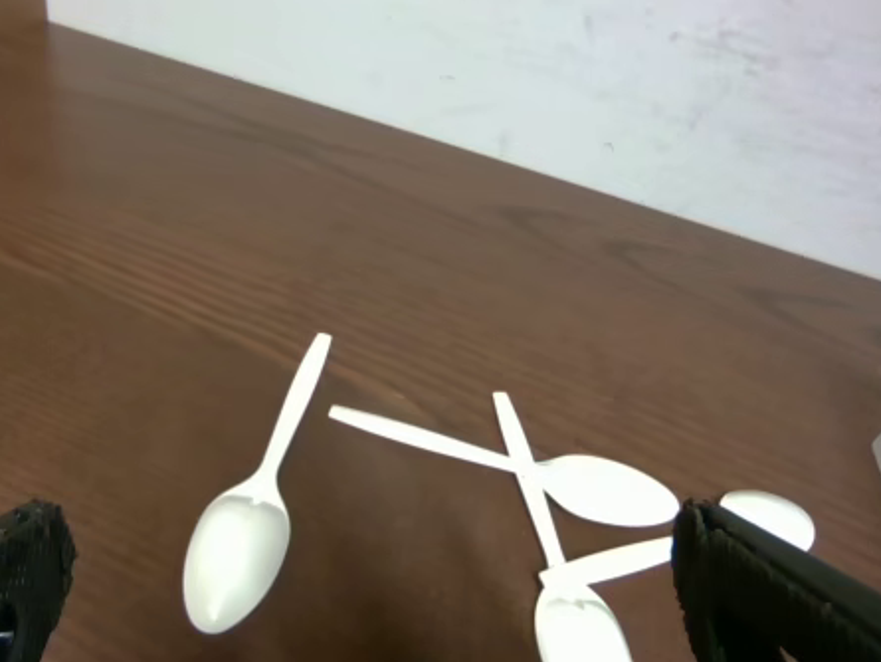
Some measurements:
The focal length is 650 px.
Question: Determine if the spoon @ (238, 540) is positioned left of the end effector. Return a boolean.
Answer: True

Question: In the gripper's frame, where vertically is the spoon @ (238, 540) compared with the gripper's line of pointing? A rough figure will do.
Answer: 5 inches down.

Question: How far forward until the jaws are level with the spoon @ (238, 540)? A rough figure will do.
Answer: 5 inches.

